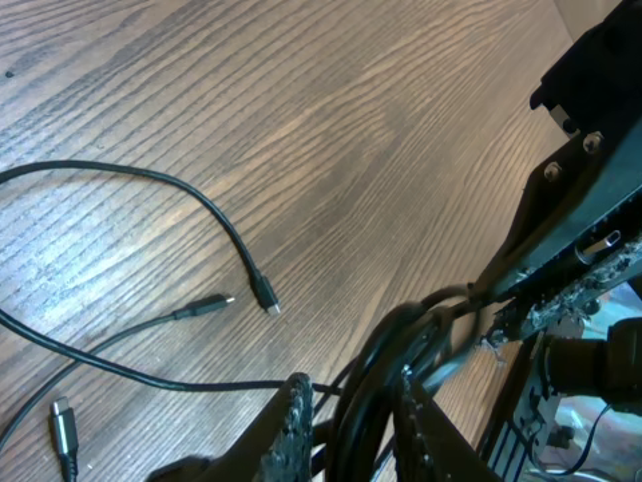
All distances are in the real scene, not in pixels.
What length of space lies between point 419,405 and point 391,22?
46.7cm

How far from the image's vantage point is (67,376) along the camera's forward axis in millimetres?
254

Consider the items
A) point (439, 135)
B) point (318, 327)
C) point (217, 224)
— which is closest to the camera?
point (217, 224)

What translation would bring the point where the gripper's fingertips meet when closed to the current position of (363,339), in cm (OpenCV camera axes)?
(2.9, 5.1, 27.9)

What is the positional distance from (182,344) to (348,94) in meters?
0.262

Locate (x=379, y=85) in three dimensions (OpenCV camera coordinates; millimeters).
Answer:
(59, -156, 433)

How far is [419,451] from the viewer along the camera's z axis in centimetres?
6.7

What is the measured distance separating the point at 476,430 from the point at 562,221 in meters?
0.396

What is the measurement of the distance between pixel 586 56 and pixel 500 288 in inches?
3.30

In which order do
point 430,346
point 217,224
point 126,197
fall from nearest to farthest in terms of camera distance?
point 430,346
point 126,197
point 217,224

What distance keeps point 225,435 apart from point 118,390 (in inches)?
2.99

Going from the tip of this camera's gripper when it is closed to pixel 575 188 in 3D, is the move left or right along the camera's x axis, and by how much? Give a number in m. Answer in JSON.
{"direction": "right", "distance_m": 0.063}

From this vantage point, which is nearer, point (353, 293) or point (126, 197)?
point (126, 197)

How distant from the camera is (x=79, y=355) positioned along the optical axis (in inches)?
10.13

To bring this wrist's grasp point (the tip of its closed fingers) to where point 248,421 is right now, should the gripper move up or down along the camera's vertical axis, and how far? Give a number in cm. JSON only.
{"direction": "down", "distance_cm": 9.1}

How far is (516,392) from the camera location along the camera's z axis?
453mm

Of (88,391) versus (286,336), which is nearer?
(88,391)

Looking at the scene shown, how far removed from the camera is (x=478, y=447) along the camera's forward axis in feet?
1.413

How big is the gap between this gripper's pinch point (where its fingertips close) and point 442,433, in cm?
3.0

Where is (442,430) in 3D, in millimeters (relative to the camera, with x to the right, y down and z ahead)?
(19, 30, 68)

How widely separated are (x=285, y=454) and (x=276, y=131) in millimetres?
313

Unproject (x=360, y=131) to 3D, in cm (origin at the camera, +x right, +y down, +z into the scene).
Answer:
(3.8, -10.3, 40.9)

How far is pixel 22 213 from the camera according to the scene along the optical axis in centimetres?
25.5

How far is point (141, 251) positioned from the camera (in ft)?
0.937

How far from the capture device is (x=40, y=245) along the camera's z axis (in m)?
0.257

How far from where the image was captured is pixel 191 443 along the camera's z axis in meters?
0.284

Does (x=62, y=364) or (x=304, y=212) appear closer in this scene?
(x=62, y=364)
